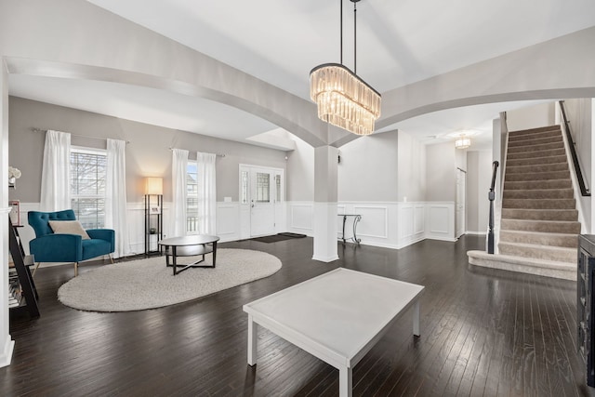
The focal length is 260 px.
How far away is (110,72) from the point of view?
2.15m

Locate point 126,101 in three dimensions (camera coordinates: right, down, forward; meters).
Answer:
(-2.71, -1.54, 4.10)

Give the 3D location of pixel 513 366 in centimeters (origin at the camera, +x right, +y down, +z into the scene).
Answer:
(146, 114, 175)

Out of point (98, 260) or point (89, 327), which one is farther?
point (98, 260)

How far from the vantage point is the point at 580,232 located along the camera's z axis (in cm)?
399

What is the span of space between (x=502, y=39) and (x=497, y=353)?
2761 mm

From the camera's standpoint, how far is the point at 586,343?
1.53 m

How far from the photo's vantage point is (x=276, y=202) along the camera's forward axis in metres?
7.95

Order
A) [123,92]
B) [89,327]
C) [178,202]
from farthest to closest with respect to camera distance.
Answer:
1. [178,202]
2. [123,92]
3. [89,327]

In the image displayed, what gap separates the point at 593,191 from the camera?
3.16 metres

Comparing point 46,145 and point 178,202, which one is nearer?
point 46,145

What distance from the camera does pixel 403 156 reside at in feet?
19.5

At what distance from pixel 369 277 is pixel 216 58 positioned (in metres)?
2.74

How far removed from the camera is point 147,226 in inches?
201

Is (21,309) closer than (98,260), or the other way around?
(21,309)

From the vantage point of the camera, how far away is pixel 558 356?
6.11 ft

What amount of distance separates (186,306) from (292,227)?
18.1ft

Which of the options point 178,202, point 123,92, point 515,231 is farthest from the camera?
point 178,202

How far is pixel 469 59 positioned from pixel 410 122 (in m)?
2.42

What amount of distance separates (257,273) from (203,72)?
2680mm

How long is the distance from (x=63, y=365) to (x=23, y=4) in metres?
2.50

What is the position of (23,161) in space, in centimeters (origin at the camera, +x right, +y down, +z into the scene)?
(-423, -58, 398)

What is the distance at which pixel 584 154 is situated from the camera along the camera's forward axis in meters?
4.08
